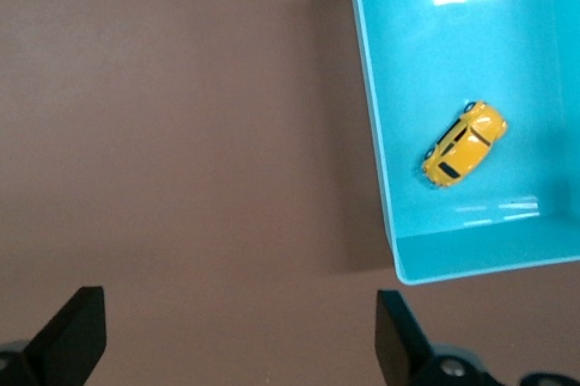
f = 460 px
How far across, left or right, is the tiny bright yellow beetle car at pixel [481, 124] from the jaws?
24.1 cm right

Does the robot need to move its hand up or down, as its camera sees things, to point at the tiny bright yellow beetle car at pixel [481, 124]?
up

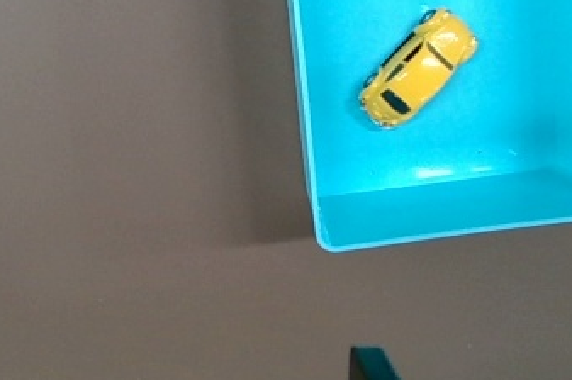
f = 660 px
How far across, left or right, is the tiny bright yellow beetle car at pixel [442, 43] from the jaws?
20.3 cm right

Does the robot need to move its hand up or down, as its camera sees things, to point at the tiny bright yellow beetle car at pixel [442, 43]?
up

